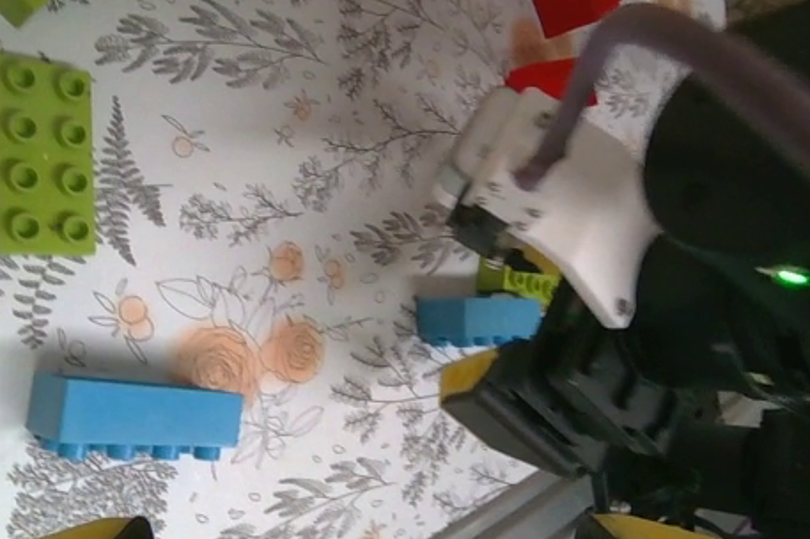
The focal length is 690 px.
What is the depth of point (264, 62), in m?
0.30
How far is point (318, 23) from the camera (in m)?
0.32
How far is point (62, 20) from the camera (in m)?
0.24
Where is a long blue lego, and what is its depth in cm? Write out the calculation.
Location: (133, 410)
Opposite edges: (26, 410), (240, 431)
Apparent span = sqrt((240 - 26)**2 + (431 - 410)**2) = 215 px
True span ~ 7.0 cm
Distance from the camera = focal length * true span / apparent span = 690 * 7.0 / 215 = 22.5 cm
